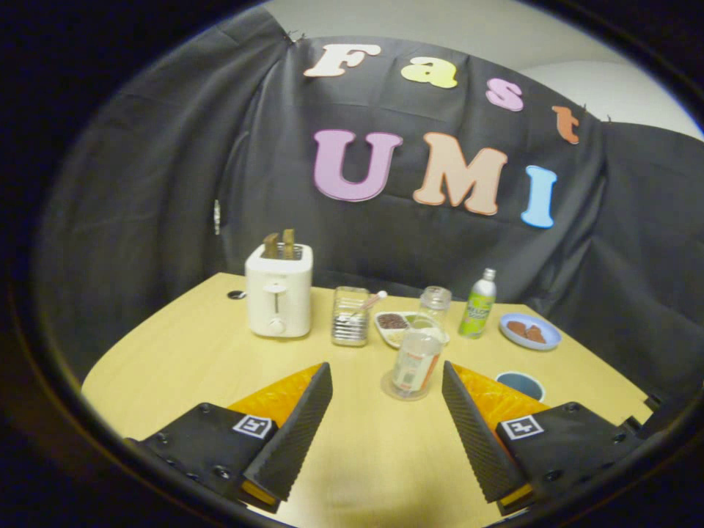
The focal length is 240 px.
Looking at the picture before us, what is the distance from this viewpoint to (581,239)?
28.98 inches

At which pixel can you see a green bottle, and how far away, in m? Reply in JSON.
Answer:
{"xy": [477, 303], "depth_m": 0.466}

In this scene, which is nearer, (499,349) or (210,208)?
(499,349)

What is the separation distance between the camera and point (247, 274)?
15.13 inches

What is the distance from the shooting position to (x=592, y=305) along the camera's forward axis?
0.675 metres

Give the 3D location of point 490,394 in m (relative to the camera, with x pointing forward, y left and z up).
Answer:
(0.084, -0.063, -0.072)

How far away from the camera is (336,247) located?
83.4 cm

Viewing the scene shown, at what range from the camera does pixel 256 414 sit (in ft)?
0.258

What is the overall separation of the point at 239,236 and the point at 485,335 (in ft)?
2.771

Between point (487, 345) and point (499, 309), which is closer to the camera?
point (487, 345)

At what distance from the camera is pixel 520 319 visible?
1.847 ft

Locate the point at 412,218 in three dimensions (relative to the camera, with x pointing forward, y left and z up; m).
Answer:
(0.788, -0.202, 0.179)

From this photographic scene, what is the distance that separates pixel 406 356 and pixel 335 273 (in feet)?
1.956

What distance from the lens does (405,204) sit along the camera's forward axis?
2.541 feet

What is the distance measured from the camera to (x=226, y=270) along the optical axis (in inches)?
32.24

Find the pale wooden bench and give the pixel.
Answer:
(179, 367)

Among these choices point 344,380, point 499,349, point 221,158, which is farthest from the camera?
point 221,158

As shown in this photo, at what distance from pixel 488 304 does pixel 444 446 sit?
36.3 centimetres

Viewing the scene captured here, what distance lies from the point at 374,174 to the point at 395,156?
0.337 feet
